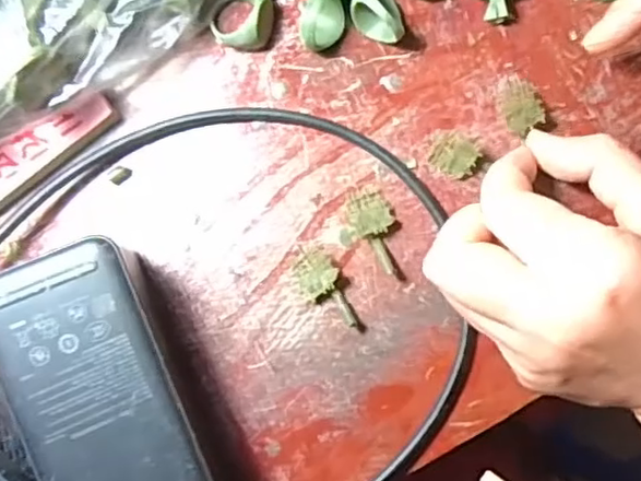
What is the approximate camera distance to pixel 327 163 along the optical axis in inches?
11.55

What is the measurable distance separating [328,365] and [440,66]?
0.443 feet

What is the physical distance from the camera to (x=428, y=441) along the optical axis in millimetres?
288

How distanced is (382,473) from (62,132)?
19.0 cm

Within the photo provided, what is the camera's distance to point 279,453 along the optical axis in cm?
29.1

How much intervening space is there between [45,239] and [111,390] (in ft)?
0.279

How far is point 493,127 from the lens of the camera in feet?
0.959

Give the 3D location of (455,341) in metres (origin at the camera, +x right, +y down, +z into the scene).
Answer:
(0.056, 0.042, 0.288)

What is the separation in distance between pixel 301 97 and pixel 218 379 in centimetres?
12.3

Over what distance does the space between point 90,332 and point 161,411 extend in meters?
0.036

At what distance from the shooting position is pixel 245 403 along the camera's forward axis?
0.290 meters

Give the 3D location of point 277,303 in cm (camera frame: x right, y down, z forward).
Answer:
(-1.8, 2.6, 29.1)

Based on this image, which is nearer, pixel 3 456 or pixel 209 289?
pixel 3 456

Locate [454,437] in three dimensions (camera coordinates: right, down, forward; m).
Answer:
(0.056, 0.082, 0.290)

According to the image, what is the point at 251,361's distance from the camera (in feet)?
0.952

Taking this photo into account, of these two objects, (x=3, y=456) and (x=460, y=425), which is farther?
(x=460, y=425)

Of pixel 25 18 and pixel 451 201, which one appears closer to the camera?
pixel 25 18

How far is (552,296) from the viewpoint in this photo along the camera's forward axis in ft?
0.784

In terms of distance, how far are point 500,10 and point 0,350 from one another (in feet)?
0.755

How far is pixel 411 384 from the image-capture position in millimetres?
290

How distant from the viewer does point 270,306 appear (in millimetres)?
291
